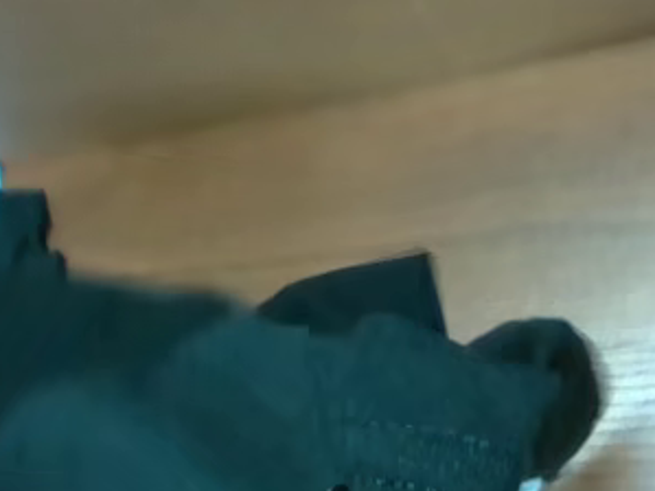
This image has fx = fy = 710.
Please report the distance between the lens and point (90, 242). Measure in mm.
787 mm.

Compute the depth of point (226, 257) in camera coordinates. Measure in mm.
692 mm.

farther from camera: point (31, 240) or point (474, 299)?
Point (31, 240).

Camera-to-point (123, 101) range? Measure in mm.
733 mm.

